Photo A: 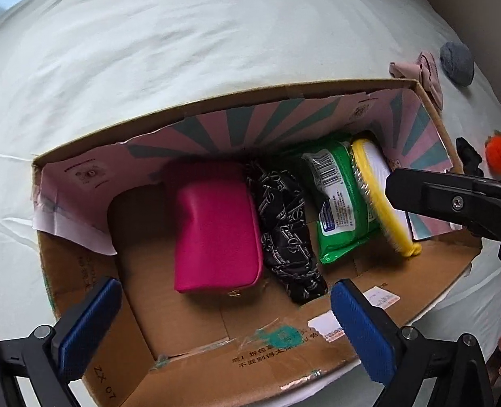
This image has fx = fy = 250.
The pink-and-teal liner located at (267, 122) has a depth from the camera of 16 cm.
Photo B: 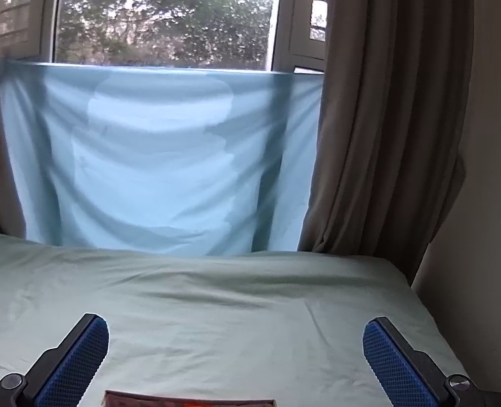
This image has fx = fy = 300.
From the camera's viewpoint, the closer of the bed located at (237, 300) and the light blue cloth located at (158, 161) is the bed.
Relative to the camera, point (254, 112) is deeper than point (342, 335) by 29 cm.
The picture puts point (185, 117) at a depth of 97 cm.
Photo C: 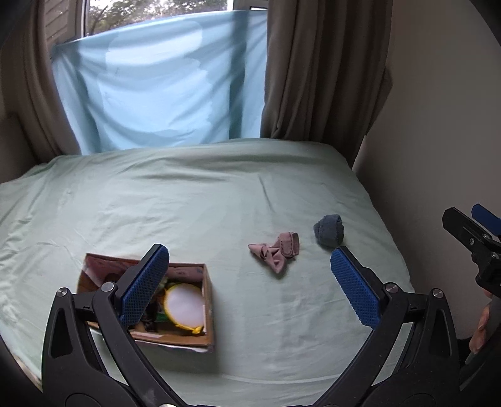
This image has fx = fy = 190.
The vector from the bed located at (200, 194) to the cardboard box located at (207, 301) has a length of 36 cm.
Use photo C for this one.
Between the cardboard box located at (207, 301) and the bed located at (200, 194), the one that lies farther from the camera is the bed.
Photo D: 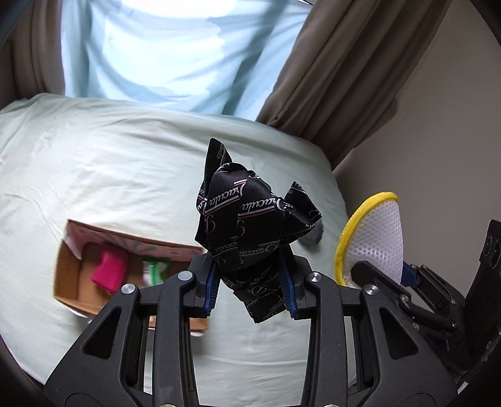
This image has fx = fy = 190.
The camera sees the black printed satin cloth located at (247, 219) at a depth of 9 cm.
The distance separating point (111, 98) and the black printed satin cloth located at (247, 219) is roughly 112 cm.
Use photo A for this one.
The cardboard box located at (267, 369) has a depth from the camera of 12 cm.
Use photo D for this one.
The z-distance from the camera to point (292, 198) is 10 cm.
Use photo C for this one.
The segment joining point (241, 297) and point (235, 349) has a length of 12 cm.
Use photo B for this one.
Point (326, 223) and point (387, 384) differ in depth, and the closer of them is point (387, 384).
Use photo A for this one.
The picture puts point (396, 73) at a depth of 27 cm.
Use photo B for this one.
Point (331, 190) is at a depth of 91 cm.
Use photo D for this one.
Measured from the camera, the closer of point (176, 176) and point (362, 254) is point (362, 254).
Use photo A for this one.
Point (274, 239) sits 18 cm from the camera.
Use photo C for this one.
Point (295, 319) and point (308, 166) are 54 cm apart.
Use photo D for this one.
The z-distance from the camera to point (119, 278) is 30 cm.
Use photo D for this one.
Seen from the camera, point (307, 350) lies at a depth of 37 cm.
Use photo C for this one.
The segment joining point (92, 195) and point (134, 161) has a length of 22 cm.
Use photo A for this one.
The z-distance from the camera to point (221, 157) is 18 cm.
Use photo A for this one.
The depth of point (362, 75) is 27 cm.
